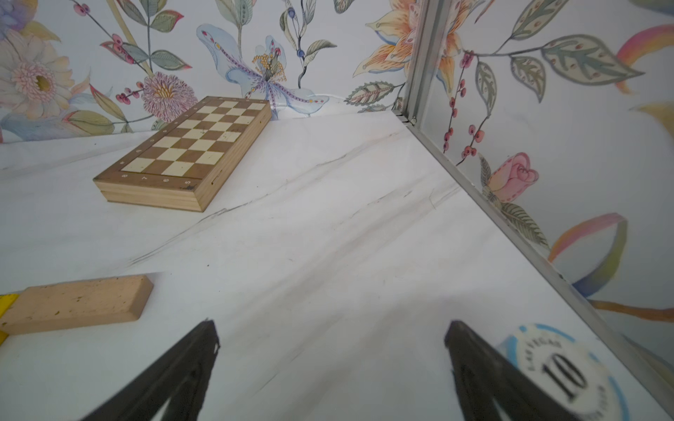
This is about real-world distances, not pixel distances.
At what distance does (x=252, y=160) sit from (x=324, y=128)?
5.51 inches

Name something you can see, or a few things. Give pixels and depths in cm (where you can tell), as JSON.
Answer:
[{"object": "beige block", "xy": [77, 303], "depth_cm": 17.5}, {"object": "chequered board", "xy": [190, 153], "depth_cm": 29.2}, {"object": "poker chip", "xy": [561, 368]}]

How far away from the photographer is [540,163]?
0.275 meters

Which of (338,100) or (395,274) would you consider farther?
(338,100)

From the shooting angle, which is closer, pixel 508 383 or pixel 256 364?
pixel 508 383

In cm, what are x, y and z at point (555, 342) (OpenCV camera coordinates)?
(16.5, 9.6, 17.2)

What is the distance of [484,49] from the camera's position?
1.079ft

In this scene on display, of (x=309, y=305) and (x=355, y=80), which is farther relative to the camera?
(x=355, y=80)

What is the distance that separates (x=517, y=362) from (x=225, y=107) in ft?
1.499

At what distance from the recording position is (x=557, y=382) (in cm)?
15.5

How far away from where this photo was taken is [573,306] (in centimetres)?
19.0

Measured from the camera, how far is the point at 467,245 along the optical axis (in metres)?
0.233

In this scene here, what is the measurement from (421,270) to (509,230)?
0.569 ft

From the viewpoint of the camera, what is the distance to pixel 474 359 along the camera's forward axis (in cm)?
8.2

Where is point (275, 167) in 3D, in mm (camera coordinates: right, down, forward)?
(-74, -44, 324)

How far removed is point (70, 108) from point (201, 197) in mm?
373

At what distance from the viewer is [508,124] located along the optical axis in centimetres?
30.8

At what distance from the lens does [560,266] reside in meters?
0.265
